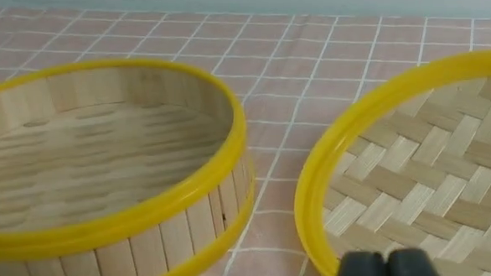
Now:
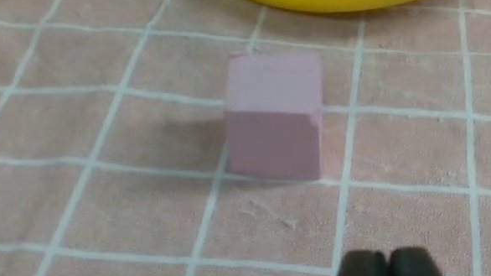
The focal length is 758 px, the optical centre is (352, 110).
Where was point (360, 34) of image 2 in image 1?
out of view
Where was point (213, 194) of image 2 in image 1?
out of view
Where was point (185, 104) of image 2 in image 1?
out of view
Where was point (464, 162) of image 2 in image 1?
out of view
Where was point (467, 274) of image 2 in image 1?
out of view
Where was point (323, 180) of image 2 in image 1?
out of view
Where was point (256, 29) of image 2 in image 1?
out of view
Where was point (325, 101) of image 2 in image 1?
out of view
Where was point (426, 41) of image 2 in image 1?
out of view
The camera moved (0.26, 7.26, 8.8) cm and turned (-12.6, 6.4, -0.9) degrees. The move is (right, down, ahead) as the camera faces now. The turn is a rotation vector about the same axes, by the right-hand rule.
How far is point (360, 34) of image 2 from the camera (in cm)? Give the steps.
In image 1: out of view, so can't triangulate
Depth ≈ 36.4 cm
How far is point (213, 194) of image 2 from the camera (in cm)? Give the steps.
In image 1: out of view, so can't triangulate
Depth ≈ 29.0 cm
